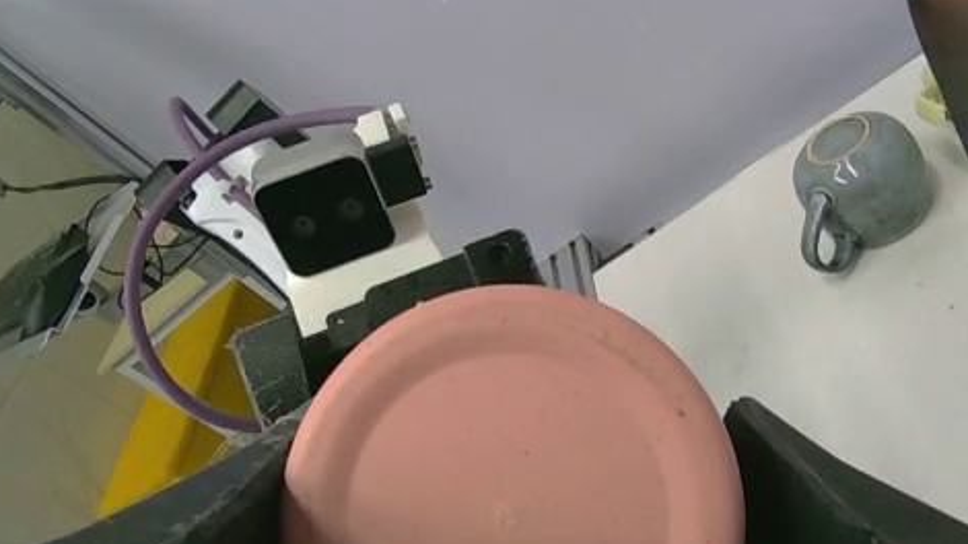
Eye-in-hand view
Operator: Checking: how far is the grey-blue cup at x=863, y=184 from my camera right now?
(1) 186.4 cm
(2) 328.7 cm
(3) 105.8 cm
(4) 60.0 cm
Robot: 4
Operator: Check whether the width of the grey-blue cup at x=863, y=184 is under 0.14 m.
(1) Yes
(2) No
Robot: 1
